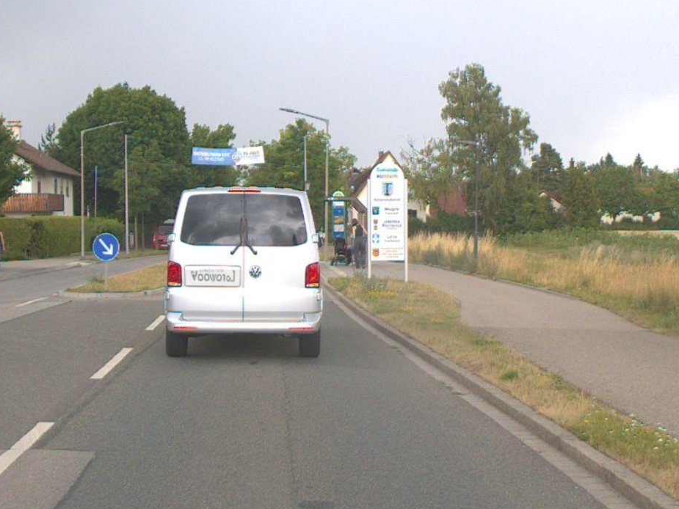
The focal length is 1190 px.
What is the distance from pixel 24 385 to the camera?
11305mm

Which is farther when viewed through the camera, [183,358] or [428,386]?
[183,358]

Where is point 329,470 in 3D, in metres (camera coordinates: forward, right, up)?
(7.52, -0.06, -1.30)

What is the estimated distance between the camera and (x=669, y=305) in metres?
20.3

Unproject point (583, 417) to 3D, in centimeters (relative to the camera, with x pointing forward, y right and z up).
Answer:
(907, 184, -117)

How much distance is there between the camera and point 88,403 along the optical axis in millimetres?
10313

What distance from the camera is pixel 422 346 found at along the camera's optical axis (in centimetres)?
1477

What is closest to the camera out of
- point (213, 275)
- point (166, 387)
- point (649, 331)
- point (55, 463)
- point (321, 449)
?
point (55, 463)

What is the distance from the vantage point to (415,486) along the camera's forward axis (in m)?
6.94

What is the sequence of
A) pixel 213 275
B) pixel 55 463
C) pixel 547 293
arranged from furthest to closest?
pixel 547 293
pixel 213 275
pixel 55 463

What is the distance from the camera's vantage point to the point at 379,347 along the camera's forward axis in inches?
615

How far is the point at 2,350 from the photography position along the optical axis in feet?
47.9

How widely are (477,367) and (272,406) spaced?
3087 mm

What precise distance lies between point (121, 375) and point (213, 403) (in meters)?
2.38

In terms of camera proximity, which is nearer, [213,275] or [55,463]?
[55,463]

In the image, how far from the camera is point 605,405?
10.2m

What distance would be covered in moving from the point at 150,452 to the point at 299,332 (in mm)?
5304

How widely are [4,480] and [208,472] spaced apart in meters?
1.25

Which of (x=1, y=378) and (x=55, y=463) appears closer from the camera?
(x=55, y=463)

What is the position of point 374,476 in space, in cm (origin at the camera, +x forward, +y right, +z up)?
(745, 21, -132)

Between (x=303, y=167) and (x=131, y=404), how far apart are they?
65.9m

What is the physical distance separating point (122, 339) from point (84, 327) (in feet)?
7.06

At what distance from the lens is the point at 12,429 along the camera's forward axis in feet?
29.0
